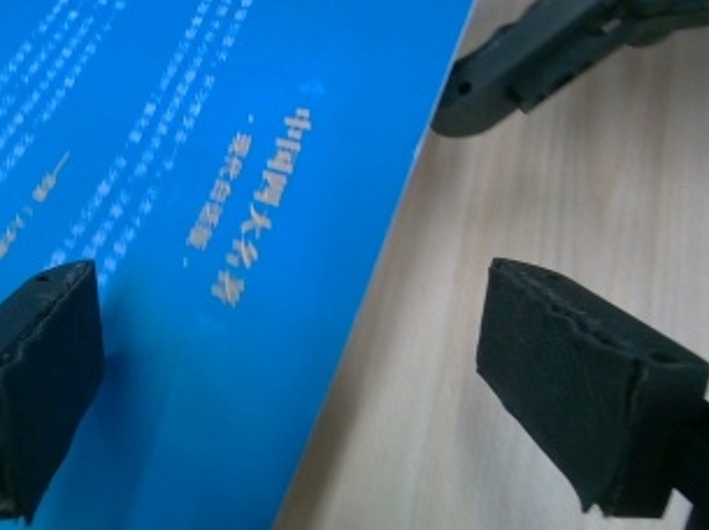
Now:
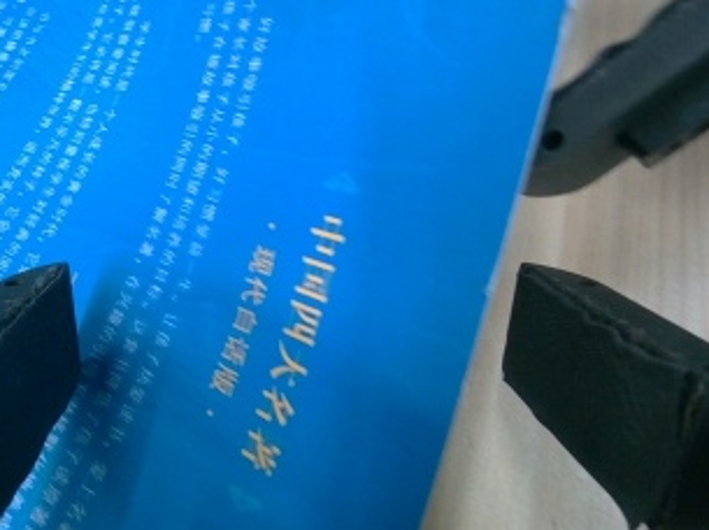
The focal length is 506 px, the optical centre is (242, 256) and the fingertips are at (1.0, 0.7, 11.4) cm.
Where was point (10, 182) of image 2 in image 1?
[7, 75]
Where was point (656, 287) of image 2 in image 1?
[542, 219]
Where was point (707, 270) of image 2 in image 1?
[579, 207]
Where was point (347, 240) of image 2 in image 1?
[312, 128]
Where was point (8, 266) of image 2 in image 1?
[3, 145]
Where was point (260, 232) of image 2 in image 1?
[240, 122]
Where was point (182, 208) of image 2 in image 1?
[171, 105]
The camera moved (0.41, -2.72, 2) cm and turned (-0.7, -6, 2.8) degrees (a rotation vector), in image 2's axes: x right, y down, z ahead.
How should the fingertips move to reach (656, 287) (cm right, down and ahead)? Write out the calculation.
In image 1: (542, 219)
Lens distortion: small
Without the rotation = (542, 219) rotated by (0.7, 6, -2.8) degrees = (616, 193)
Disparity in y = 193 − 287 = -94 px
Pixels from centre = 193 − 256 = -63 px
Depth = (focal length × move down − pixels from centre × move ahead) ÷ disparity = (506 × (-2.72) − (-63) × 2) ÷ (-94) = (-1376.32 − (-126)) ÷ (-94) = -1250.32 ÷ (-94) = 13.3 cm
Right of the camera = (x − centre x) × depth ÷ focal length = (656 − 242) × 13.3 ÷ 506 = 10.9 cm
Down from the camera = (y − centre y) × depth ÷ focal length = (287 − 256) × 13.3 ÷ 506 = 0.8 cm
Offset = (right, down, depth) − fingertips = (10.9, 0.8, 13.3) − (1.0, 0.7, 11.4) = (9.9, 0.1, 1.9) cm
Between the fingers? no
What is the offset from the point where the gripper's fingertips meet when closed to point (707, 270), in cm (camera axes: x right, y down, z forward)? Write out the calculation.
In image 1: (579, 207)
Lens distortion: small
Without the rotation = (579, 207) rotated by (0.7, 6, -2.8) degrees = (659, 177)
Disparity in y = 177 − 270 = -93 px
Pixels from centre = 177 − 256 = -79 px
Depth = (focal length × move down − pixels from centre × move ahead) ÷ disparity = (506 × (-2.72) − (-79) × 2) ÷ (-93) = (-1376.32 − (-158)) ÷ (-93) = -1218.32 ÷ (-93) = 13.1 cm
Right of the camera ≈ 12.2 cm
Down from the camera ≈ 0.4 cm
Offset = (right, down, depth) − fingertips = (12.2, 0.4, 13.1) − (1.0, 0.7, 11.4) = (11.2, -0.3, 1.7) cm
Between the fingers? no
